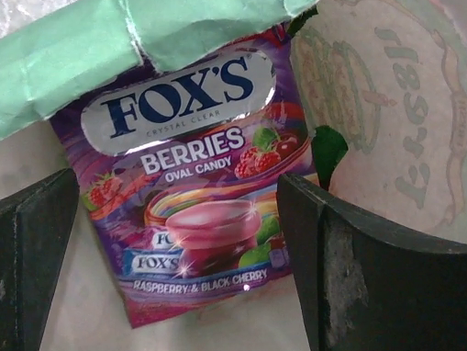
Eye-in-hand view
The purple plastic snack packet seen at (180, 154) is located 4.0 cm from the end effector's fingertips.
